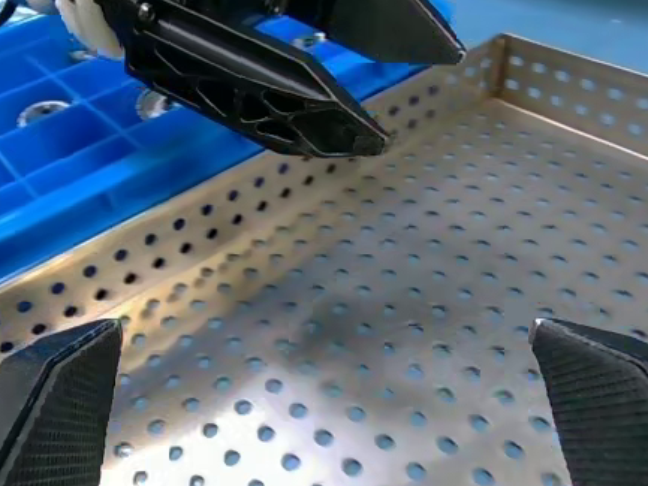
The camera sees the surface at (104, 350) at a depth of 9.2 centimetres.
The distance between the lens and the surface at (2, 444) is 5.9 centimetres.
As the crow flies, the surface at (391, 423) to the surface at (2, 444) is 17.0 centimetres.
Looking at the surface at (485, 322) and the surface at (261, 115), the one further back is the surface at (485, 322).
